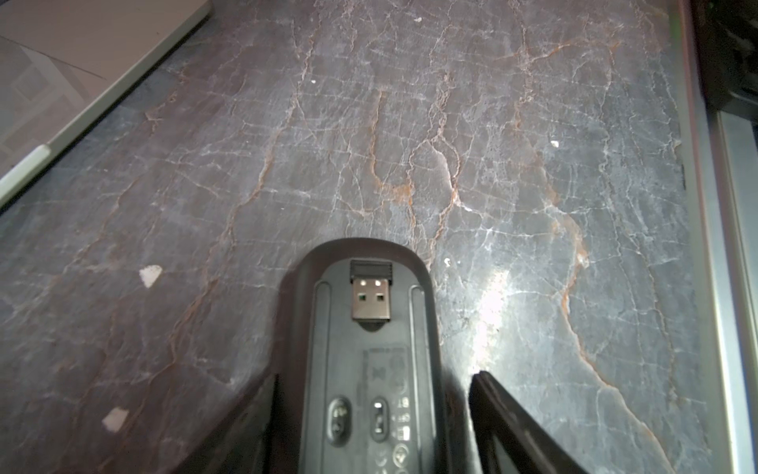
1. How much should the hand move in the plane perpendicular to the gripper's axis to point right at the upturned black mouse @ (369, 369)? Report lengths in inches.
Approximately 0.1 in left and 0.7 in up.
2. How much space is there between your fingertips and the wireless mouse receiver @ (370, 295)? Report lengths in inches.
It's 1.3 in.
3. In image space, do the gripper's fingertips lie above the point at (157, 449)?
Yes.
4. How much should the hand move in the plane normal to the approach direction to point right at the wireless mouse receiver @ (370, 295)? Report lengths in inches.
Shift 0.1 in left and 1.2 in up.
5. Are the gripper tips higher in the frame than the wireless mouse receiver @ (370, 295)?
No.
